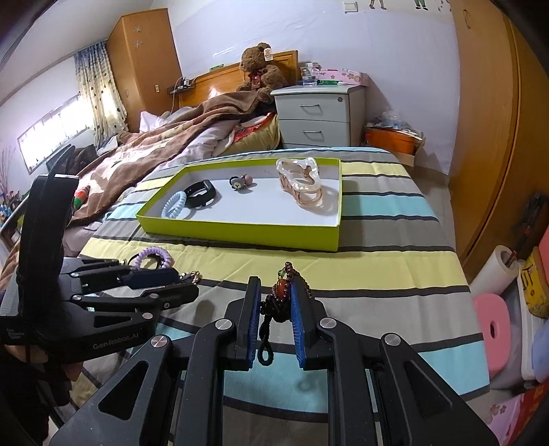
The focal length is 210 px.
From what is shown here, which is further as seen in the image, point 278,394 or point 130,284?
point 130,284

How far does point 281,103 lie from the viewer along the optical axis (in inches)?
37.31

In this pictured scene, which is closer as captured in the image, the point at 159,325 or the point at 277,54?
the point at 159,325

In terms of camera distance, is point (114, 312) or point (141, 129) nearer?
point (114, 312)

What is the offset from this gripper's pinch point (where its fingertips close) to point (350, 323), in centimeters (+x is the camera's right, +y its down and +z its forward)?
(6.0, 3.7, 1.8)

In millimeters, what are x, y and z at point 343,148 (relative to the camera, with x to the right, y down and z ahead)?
(144, -169, 394)

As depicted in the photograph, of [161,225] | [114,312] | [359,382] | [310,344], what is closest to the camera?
[359,382]

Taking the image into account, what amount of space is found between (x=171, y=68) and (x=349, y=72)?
1.916 meters

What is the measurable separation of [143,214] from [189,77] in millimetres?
2261

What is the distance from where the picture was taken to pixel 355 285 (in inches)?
6.78

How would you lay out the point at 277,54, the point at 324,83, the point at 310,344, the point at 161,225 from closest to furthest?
the point at 310,344 < the point at 161,225 < the point at 324,83 < the point at 277,54

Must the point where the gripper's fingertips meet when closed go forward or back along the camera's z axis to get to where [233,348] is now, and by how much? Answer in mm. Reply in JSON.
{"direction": "back", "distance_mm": 62}

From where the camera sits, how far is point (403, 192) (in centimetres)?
25.7

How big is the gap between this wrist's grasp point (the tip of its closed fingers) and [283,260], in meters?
0.080

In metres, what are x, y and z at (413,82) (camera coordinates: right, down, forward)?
(0.837, -0.883, 0.808)

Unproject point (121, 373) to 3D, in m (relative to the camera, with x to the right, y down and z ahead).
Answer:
(-0.050, 0.047, 0.044)

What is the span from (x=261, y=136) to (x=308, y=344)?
3.557ft

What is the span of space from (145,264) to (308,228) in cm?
20.8

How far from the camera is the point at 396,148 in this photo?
0.966 m

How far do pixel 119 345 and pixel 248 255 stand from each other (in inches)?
6.14

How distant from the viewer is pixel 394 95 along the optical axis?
940mm

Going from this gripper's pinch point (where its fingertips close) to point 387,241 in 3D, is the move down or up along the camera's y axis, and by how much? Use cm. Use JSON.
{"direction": "up", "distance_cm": 2.5}

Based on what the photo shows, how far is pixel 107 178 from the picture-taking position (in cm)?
78.4

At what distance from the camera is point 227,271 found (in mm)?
209

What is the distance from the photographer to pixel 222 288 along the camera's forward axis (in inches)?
7.64

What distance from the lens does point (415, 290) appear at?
0.152 metres

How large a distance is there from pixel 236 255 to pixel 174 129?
4.027ft
